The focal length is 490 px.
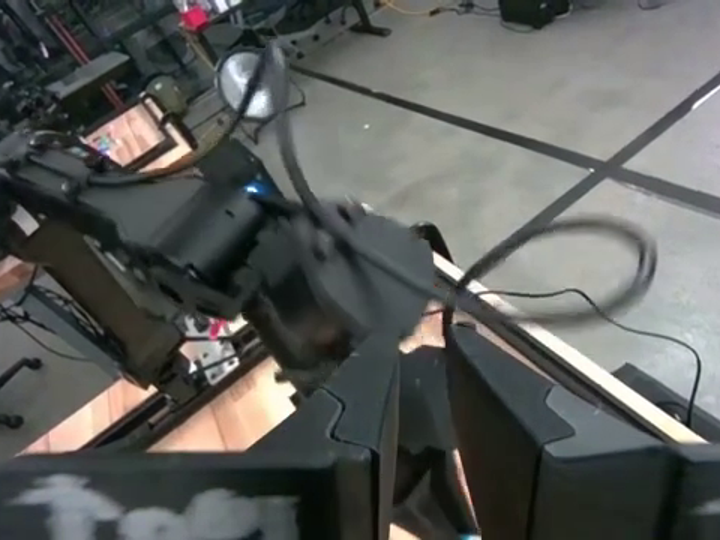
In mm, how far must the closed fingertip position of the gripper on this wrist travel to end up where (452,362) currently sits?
8

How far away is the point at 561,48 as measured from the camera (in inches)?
111.10

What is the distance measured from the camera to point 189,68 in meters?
4.094

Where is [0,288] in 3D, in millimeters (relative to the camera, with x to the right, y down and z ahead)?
(-1042, 55, 1460)

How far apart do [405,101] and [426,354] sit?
3.143m

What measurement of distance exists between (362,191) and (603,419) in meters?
2.604

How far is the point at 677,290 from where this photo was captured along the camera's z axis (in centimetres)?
144.1

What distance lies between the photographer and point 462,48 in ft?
11.191

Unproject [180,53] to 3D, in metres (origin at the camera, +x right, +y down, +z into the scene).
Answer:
(-1.454, -1.764, 4.021)

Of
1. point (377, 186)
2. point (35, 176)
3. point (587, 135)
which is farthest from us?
point (377, 186)

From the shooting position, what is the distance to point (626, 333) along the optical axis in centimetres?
141.6

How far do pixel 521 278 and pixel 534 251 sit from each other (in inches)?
5.36

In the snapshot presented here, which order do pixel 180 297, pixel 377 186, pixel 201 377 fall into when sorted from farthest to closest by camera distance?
pixel 377 186, pixel 201 377, pixel 180 297

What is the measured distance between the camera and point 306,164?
314.7 centimetres

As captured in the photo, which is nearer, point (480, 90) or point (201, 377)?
point (201, 377)

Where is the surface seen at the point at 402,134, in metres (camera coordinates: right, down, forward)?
(0.256, -0.803, 2.888)

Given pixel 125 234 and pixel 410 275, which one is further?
pixel 125 234

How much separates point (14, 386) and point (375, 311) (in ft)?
9.990

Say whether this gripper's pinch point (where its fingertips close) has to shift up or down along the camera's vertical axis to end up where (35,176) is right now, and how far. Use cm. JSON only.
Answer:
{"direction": "up", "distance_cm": 8.1}

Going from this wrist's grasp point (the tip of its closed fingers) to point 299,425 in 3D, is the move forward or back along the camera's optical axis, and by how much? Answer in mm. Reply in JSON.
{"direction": "back", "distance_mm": 44}

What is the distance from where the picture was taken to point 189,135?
1.776m

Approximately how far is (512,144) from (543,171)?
0.306 metres

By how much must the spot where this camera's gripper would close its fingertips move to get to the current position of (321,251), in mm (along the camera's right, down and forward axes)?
(-33, -26, 117)

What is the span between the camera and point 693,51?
2.265m

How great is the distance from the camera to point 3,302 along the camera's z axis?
1489 millimetres

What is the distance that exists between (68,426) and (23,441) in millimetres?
1839

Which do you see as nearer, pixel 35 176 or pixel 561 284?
pixel 35 176
